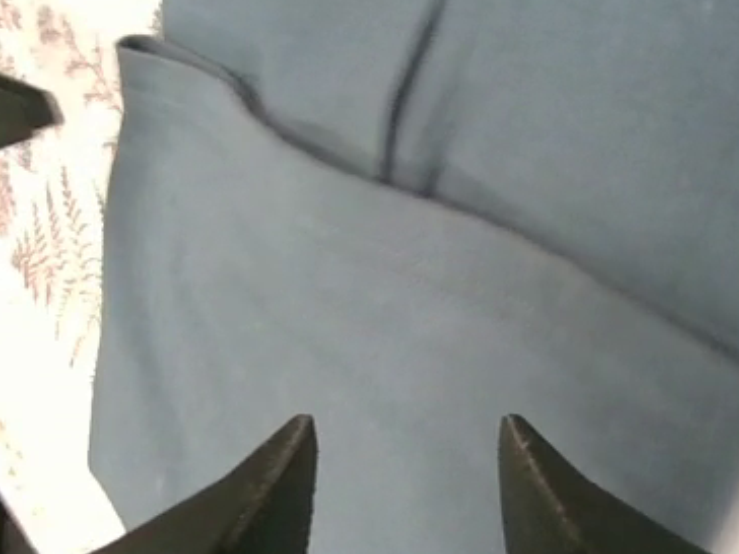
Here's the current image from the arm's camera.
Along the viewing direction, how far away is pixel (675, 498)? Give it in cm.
About 17.4 centimeters.

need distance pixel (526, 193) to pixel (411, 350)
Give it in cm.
About 5.9 centimeters.

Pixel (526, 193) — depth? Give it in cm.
About 19.7 centimeters.

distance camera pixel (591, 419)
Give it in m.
About 0.189 meters.

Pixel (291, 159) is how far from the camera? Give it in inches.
About 10.2 inches.

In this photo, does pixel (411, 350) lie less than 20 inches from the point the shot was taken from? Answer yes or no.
Yes.

